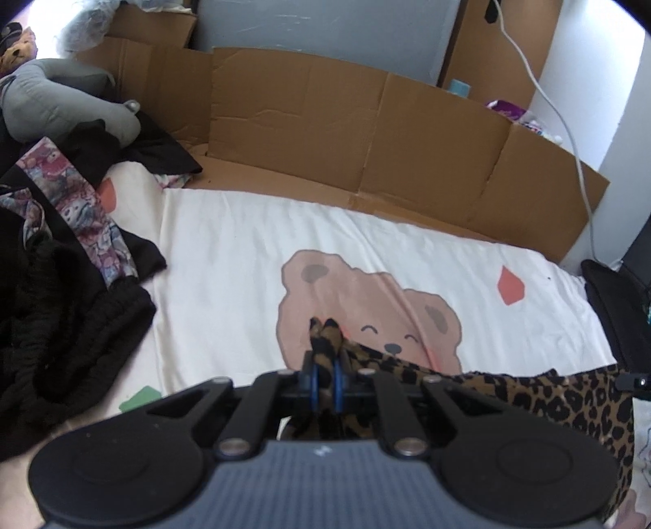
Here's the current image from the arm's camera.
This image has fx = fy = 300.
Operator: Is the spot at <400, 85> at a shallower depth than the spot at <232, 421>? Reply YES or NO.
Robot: NO
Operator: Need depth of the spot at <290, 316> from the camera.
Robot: approx. 0.264 meters
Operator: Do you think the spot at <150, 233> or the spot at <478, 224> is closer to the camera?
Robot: the spot at <150, 233>
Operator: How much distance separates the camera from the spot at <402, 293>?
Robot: approx. 0.301 meters
